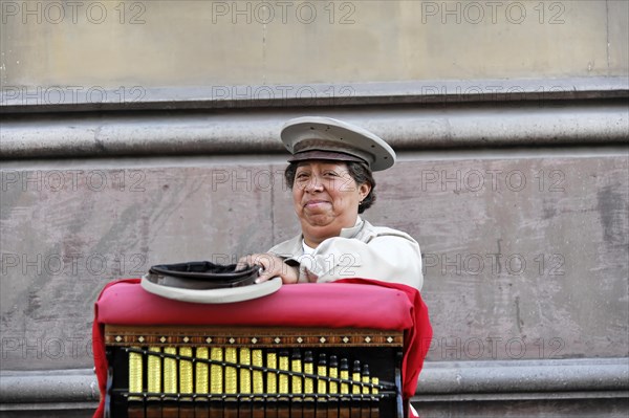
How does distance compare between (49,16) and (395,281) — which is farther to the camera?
(49,16)

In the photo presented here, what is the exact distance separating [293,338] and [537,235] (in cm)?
248

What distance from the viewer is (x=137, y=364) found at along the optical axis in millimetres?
3430

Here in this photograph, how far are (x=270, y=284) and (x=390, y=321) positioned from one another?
15.3 inches

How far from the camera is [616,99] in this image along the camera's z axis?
225 inches

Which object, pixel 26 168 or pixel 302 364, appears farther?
pixel 26 168

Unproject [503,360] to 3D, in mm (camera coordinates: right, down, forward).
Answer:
(941, 756, 5523)

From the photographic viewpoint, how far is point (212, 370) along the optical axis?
3.42 metres

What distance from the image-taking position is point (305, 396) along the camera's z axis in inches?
135

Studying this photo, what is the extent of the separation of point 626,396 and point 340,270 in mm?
2465

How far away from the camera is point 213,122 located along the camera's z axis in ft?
18.5

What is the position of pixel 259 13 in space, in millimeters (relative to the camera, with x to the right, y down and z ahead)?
(-282, -1004, 5688)

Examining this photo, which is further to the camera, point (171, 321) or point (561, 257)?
point (561, 257)

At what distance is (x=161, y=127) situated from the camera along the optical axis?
18.4 ft

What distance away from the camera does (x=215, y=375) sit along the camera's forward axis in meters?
3.42

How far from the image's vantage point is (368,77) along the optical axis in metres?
5.68

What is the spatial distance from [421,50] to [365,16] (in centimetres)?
34

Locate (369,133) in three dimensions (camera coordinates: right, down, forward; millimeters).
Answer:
(203, -279, 4098)

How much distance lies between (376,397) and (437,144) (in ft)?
7.77

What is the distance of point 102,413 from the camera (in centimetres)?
350

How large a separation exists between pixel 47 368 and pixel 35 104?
1336 millimetres
